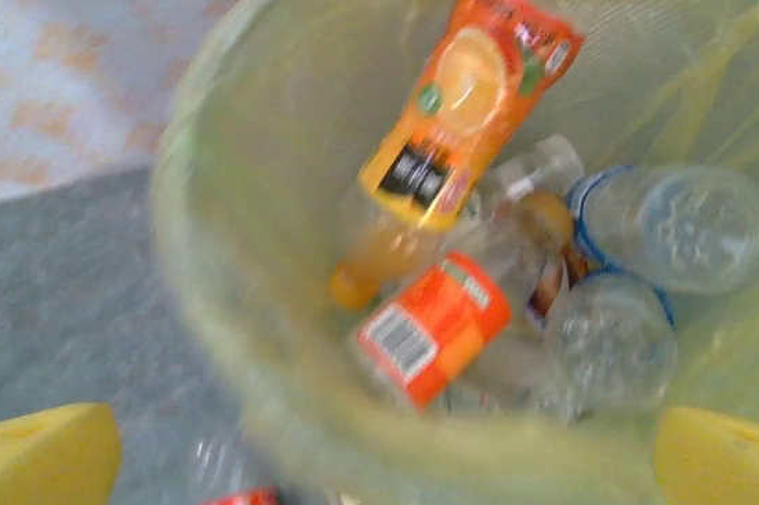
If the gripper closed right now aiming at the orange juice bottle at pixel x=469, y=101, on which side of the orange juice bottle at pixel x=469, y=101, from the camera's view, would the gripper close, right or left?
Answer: left
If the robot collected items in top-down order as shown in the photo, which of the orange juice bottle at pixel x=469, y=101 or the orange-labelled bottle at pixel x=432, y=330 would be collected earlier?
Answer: the orange juice bottle
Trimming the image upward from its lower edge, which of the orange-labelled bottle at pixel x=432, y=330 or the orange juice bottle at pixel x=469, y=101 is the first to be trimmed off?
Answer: the orange-labelled bottle
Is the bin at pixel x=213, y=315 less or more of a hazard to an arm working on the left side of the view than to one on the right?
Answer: more
